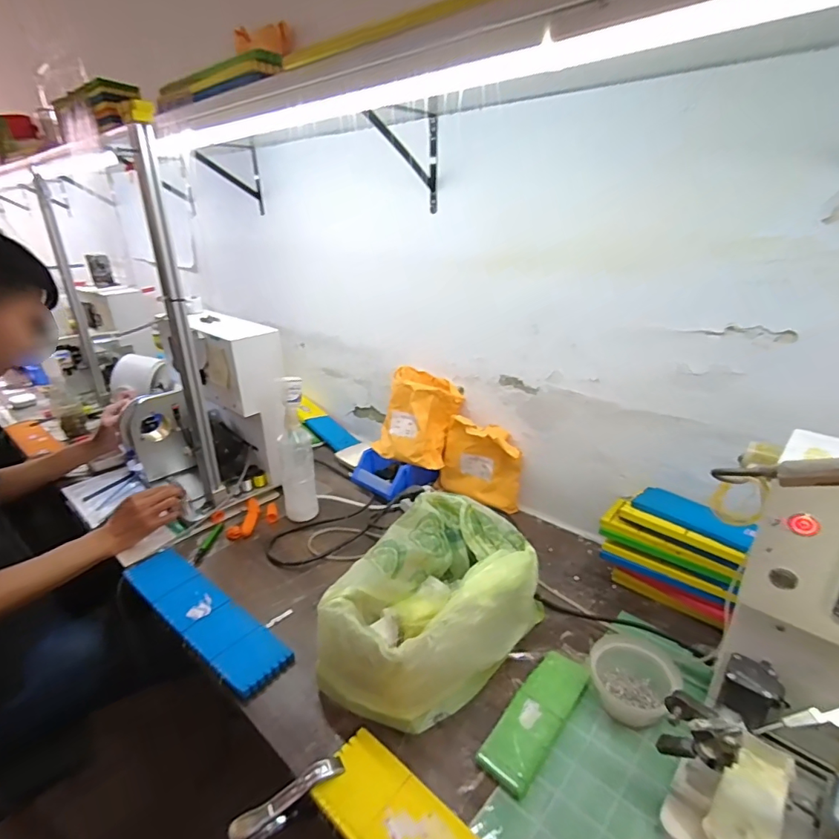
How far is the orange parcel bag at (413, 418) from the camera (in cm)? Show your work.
Opposite edges: (431, 374), (404, 463)
Real size ≈ 19.7 cm
Size in the image = √((431 - 404)² + (463 - 374)²) = 93 px
Focal length ≈ 480 px
Distance = focal length · real size / size in the image = 480 · 19.7 / 93 = 101.7 cm
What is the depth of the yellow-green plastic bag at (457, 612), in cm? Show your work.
Opposite edges: (513, 524), (338, 705)
Real size ≈ 34.8 cm
Size in the image = √((513 - 338)² + (705 - 524)²) = 252 px
Distance = focal length · real size / size in the image = 480 · 34.8 / 252 = 66.3 cm
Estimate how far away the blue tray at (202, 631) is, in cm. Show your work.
Opposite edges: (140, 561), (270, 682)
Real size ≈ 26.6 cm
Size in the image = √((270 - 140)² + (682 - 561)²) = 178 px
Distance = focal length · real size / size in the image = 480 · 26.6 / 178 = 71.7 cm
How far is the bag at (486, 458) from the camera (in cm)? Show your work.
Opposite edges: (443, 452), (521, 475)
Real size ≈ 16.4 cm
Size in the image = √((521 - 443)² + (475 - 452)²) = 81 px
Distance = focal length · real size / size in the image = 480 · 16.4 / 81 = 97.2 cm
